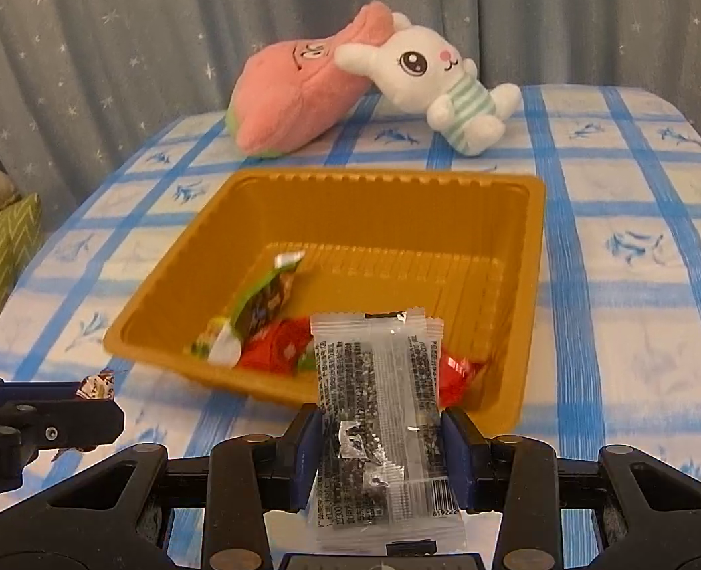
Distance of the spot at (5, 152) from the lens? 99.1 cm.
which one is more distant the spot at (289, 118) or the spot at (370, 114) The spot at (370, 114).
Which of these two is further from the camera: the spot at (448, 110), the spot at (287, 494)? The spot at (448, 110).
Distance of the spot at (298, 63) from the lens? 53.9 cm.
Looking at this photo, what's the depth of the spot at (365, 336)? 15.5 cm.
